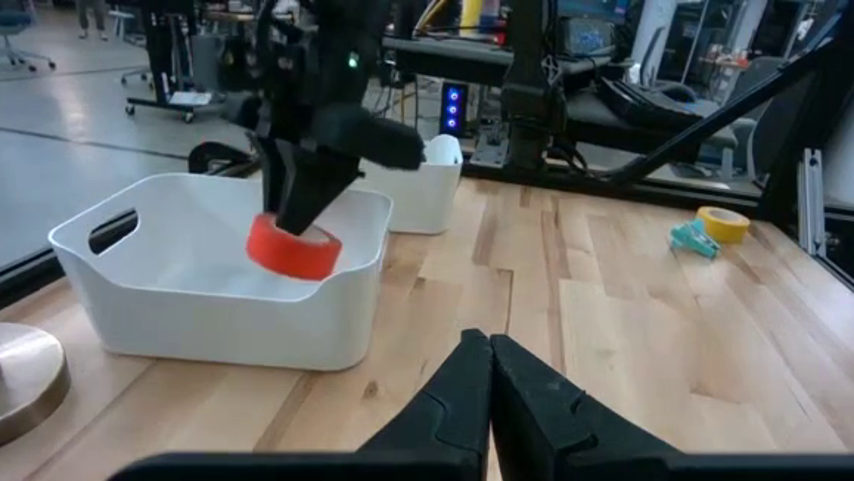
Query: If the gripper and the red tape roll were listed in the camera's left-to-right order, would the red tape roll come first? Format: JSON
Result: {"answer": "yes"}
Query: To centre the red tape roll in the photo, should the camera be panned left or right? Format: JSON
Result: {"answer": "left"}
